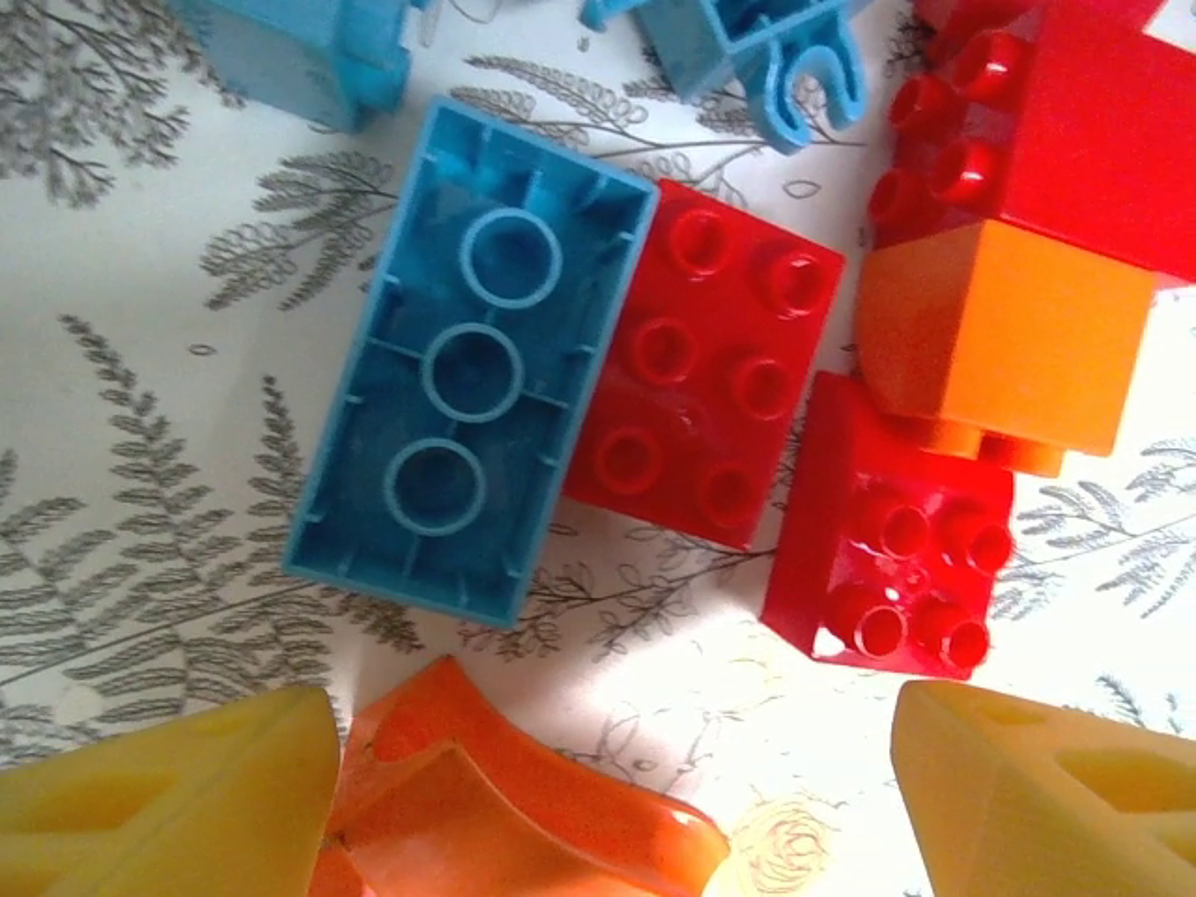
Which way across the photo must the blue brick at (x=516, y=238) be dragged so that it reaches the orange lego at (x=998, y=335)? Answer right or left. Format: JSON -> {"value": "right"}
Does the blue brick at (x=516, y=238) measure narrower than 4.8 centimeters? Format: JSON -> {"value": true}
